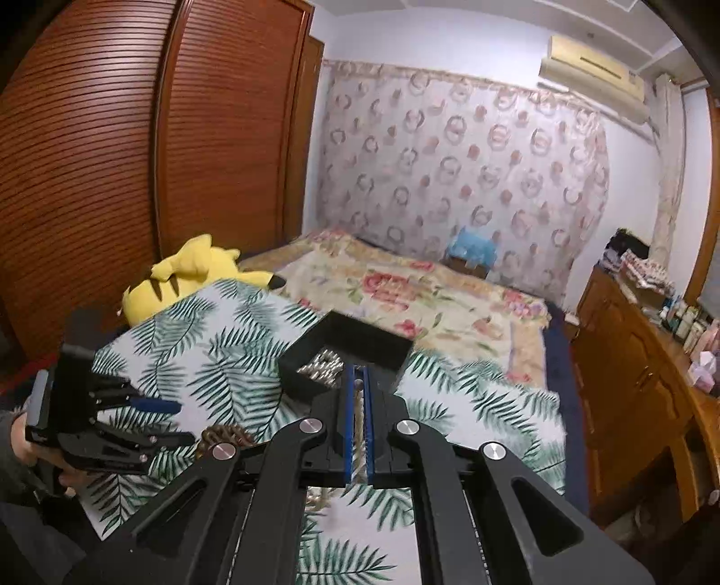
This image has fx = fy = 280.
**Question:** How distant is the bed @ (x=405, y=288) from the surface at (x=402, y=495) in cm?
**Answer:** About 104.2 centimeters, straight-line.

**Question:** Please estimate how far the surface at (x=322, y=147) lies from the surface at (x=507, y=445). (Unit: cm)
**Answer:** Roughly 243.0 centimeters in a straight line.

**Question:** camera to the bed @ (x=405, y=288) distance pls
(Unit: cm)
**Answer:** The bed @ (x=405, y=288) sits about 122.5 centimeters away.

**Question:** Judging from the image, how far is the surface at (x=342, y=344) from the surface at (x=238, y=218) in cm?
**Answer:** That's roughly 102.3 centimeters.

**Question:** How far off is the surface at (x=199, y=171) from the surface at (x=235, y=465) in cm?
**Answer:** About 113.0 centimeters.

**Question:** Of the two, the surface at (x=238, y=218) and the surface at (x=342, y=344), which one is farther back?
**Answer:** The surface at (x=238, y=218) is more distant.

